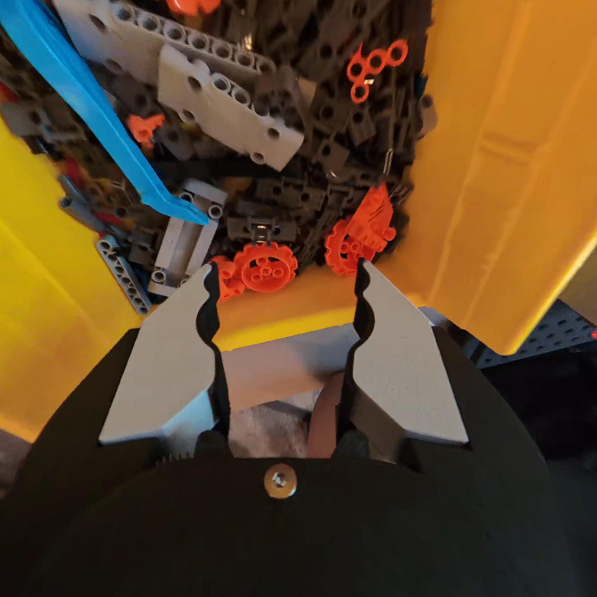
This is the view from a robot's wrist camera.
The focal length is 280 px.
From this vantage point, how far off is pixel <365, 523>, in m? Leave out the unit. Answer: 0.047
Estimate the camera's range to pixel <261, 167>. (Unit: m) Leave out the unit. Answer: 0.134
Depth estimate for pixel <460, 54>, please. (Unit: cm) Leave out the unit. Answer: 11.2
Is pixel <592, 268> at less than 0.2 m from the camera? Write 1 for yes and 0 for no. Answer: 1
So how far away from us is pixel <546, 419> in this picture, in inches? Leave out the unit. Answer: 13.8
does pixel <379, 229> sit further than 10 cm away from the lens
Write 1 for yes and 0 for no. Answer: 1
